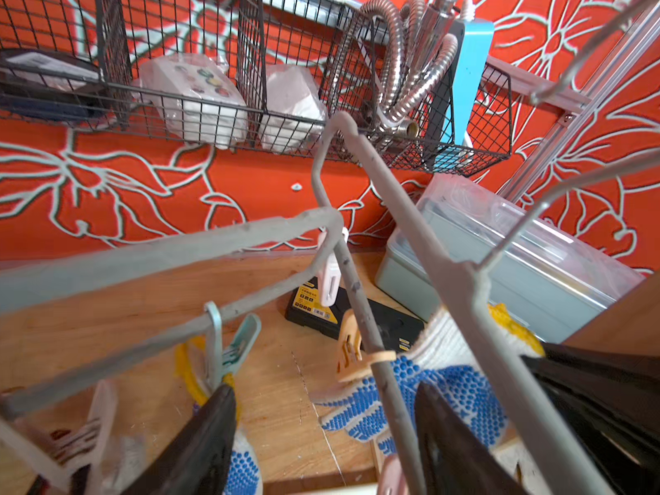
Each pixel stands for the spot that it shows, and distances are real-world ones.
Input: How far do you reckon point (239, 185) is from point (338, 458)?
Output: approximately 398 millimetres
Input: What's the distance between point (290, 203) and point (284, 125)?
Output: approximately 278 millimetres
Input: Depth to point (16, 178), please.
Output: approximately 338 millimetres
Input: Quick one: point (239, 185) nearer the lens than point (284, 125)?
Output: nope
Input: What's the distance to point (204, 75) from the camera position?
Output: approximately 265 millimetres
